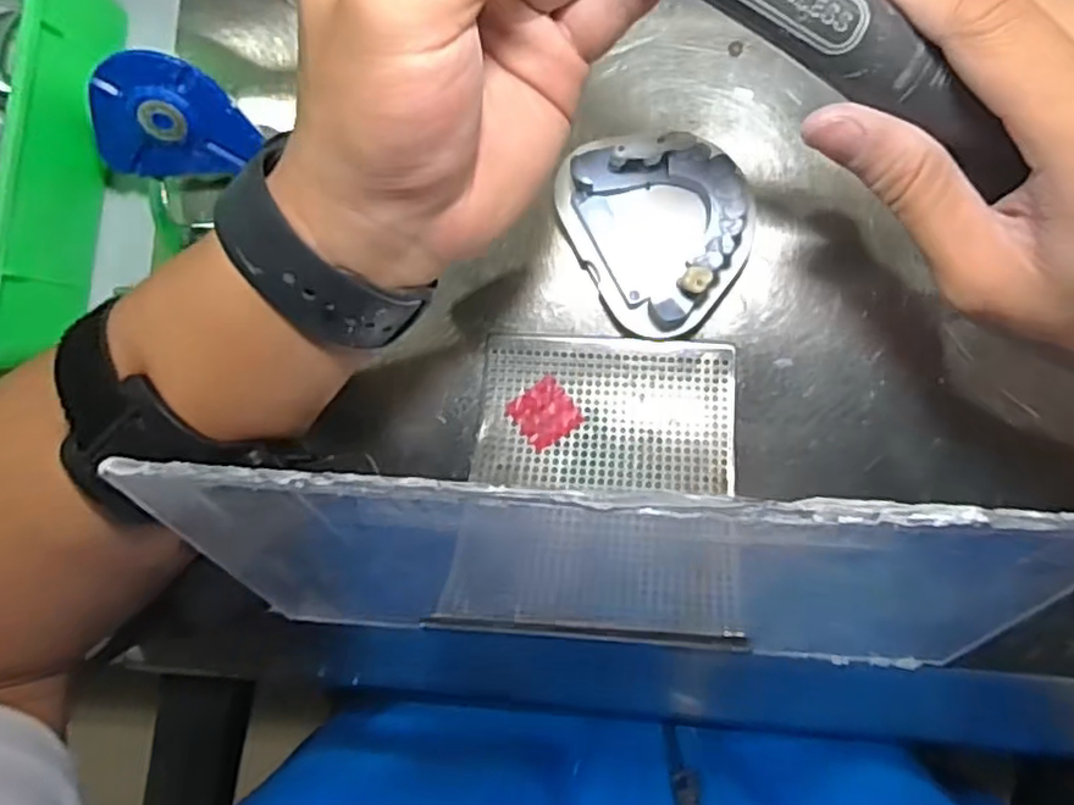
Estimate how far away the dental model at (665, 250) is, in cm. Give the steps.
Opposite edges: (653, 136), (653, 340)
Real span ≈ 7.9 cm
Apparent span = 340 - 136 = 204 px
Focal length ≈ 770 px
Distance from the camera = focal length × real span / apparent span = 770 × 7.9 / 204 = 29.8 cm
